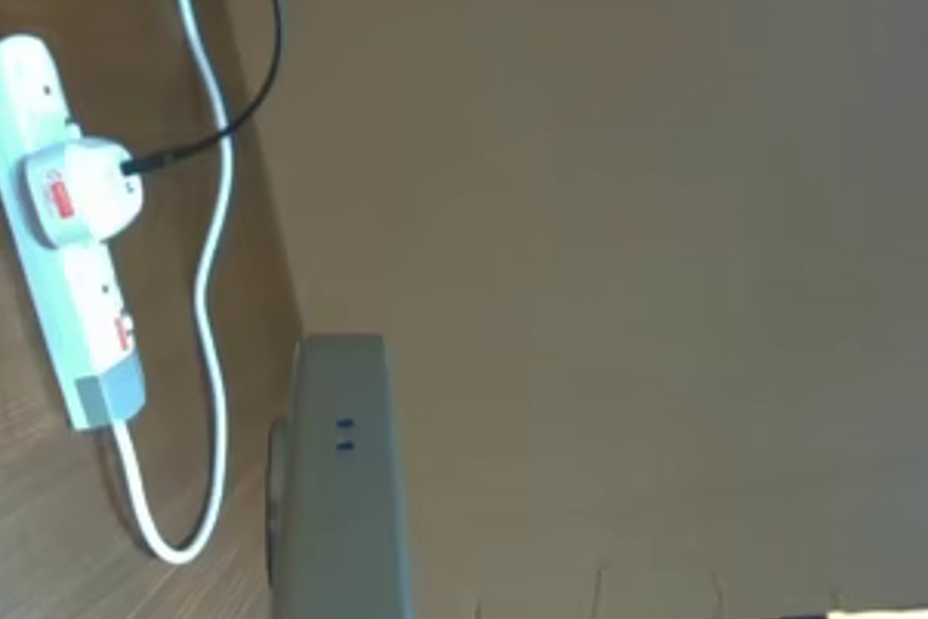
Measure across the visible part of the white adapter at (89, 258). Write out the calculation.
True span ≈ 20.3 cm
Edge pixels: (23, 35), (135, 410)
Span in the image = √((135 - 23)² + (410 - 35)²) = 391 px
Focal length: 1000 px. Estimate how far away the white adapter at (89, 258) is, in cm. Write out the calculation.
Distance from the camera = focal length · true span / span in the image = 1000 · 20.3 / 391 = 51.9 cm
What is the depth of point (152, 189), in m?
0.675
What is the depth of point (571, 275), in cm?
85.9
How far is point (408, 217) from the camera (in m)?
0.874
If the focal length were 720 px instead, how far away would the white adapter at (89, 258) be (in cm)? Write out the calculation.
Distance from the camera = focal length · true span / span in the image = 720 · 20.3 / 391 = 37.4 cm
